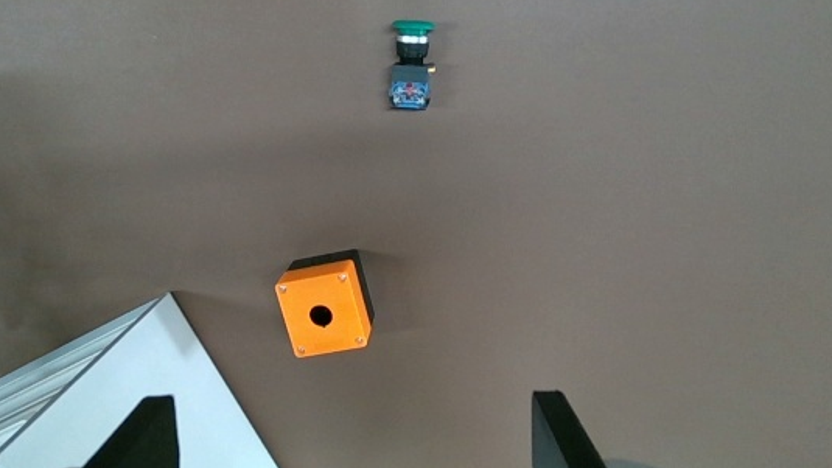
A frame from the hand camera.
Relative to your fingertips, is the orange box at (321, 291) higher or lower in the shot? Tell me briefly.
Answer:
In the shot, the orange box at (321, 291) appears higher than the fingertips.
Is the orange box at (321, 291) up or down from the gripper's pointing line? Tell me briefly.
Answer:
Move the gripper down.
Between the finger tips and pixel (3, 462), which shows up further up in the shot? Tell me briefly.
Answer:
The finger tips are further up in the shot.
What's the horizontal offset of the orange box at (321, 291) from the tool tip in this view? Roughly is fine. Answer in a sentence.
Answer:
The off-center distance of the orange box at (321, 291) from the gripper centerline is 5 cm to the left.
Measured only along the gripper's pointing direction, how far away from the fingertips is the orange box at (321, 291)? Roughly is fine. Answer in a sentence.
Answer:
Ignoring sideways offset, the orange box at (321, 291) is ahead of the fingertips along the gripper's axis by 39 cm.
